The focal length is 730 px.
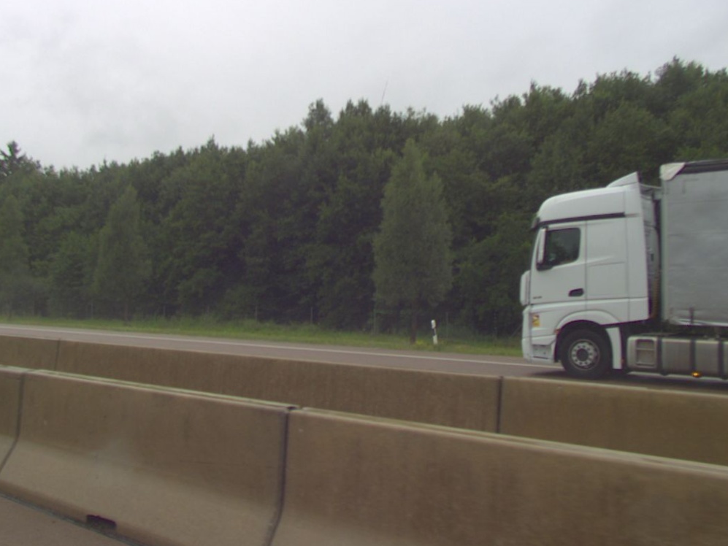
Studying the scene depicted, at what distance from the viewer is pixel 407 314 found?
153 ft

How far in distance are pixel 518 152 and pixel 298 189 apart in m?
18.0

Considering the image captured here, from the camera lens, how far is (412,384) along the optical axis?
13237 millimetres

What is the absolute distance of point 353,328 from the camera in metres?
51.2

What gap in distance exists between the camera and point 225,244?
60.4 metres

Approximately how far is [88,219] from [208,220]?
18345 millimetres

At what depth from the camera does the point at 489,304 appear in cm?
4269

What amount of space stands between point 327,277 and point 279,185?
1015 cm

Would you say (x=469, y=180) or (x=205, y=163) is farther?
(x=205, y=163)

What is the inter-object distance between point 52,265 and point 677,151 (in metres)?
60.5

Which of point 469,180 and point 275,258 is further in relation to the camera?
point 275,258

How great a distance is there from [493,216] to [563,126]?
31.6ft

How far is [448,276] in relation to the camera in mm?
37942

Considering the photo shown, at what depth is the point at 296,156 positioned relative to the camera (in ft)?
206

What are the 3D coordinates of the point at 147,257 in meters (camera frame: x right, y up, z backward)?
(-16.15, 1.11, -52.94)

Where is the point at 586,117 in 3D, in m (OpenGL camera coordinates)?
(14.38, 9.85, -49.18)

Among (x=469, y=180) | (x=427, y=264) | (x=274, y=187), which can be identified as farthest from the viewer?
(x=274, y=187)

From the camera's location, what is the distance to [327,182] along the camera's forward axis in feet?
189

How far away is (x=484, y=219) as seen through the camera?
46.9 meters

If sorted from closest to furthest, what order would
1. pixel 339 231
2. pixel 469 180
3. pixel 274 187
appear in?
pixel 469 180 < pixel 339 231 < pixel 274 187

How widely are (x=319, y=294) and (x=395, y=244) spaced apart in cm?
1632

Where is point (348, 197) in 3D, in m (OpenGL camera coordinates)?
(-1.16, 5.11, -50.99)

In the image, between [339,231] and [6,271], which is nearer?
[339,231]
